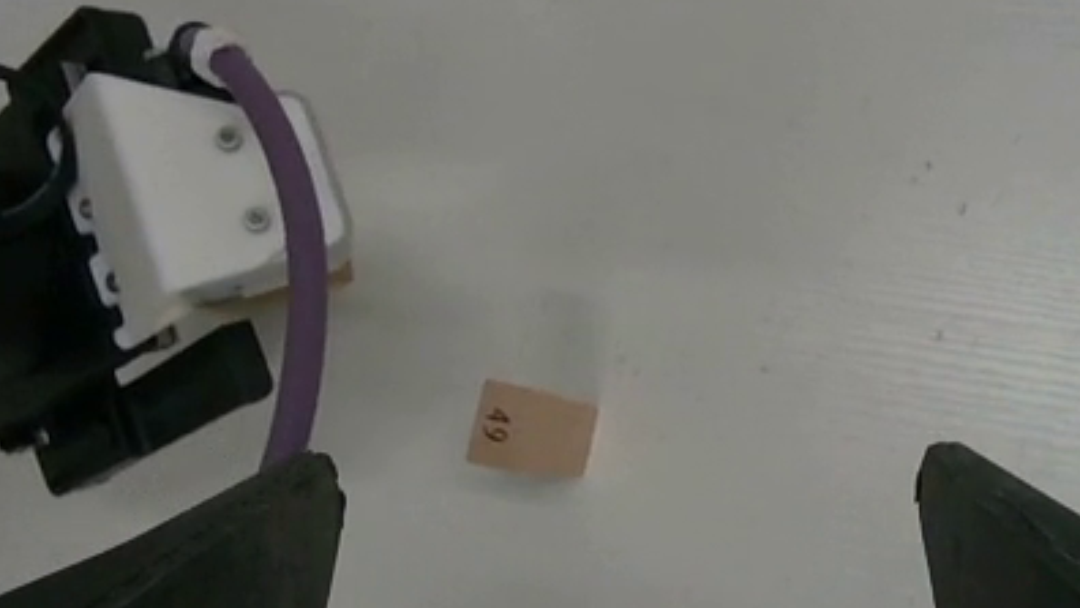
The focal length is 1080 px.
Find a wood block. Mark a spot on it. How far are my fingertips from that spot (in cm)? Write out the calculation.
Where the fingertips would meet: pixel (627, 472), depth ≈ 14.9 cm
Wood block: pixel (530, 432), depth ≈ 31.7 cm
Forward = object depth - fingertip depth = 31.7 - 14.9 = 16.8 cm
Right of the fingertips ≈ -3.4 cm
Down from the fingertips ≈ 1.0 cm
Distance = sqrt(forward^2 + right^2 + down^2) = sqrt(16.8^2 + (-3.4)^2 + 1.0^2) = 17.2 cm
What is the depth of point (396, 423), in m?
0.396
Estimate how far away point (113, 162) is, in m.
0.239
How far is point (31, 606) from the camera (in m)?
0.091
